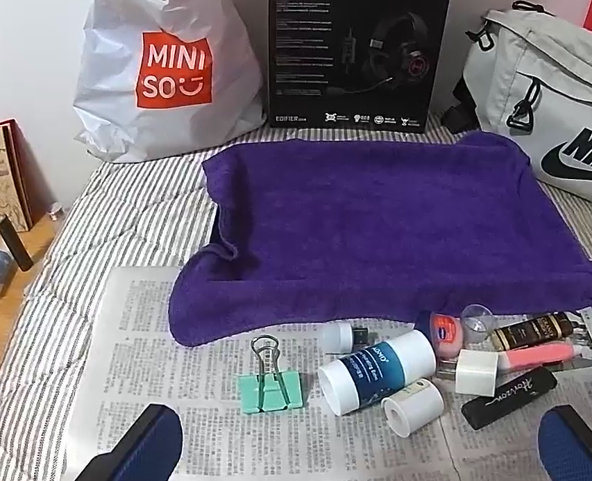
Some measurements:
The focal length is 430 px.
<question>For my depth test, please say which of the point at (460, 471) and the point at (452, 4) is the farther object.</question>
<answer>the point at (452, 4)</answer>
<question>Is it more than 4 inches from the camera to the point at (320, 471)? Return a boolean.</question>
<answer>true</answer>
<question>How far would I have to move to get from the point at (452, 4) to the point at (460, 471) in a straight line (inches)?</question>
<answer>22.1 inches</answer>
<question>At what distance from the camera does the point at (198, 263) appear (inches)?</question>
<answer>13.0 inches</answer>
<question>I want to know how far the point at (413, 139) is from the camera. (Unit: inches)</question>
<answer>21.3 inches</answer>
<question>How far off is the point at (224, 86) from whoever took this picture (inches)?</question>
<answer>18.1 inches</answer>
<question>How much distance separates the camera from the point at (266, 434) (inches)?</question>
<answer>10.3 inches</answer>
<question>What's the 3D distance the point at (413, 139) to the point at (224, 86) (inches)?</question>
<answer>10.0 inches</answer>
